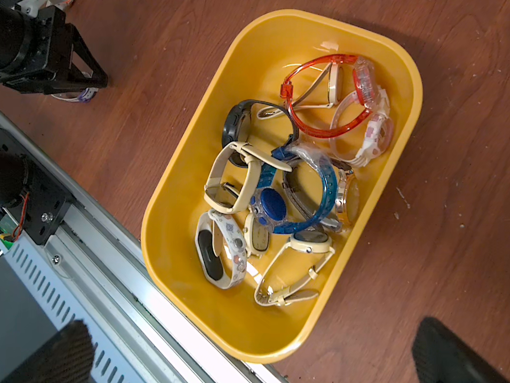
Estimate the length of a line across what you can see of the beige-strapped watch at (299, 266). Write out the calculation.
True size ~ 6.7 cm
Edges: (280, 306), (317, 231)
Apparent size = sqrt((317 - 280)**2 + (306 - 231)**2) = 84 px
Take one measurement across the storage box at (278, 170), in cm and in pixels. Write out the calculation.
True size ~ 24.3 cm
Edges: (200, 329), (351, 25)
Apparent size = sqrt((351 - 200)**2 + (329 - 25)**2) = 339 px
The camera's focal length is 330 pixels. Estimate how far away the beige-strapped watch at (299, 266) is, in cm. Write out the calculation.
Distance = focal length * true size / apparent size = 330 * 6.7 / 84 = 26.3 cm
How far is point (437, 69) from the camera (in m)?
0.29
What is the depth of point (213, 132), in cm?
31.0
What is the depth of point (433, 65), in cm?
29.0
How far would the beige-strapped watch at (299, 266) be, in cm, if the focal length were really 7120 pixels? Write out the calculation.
Distance = focal length * true size / apparent size = 7120 * 6.7 / 84 = 567.9 cm
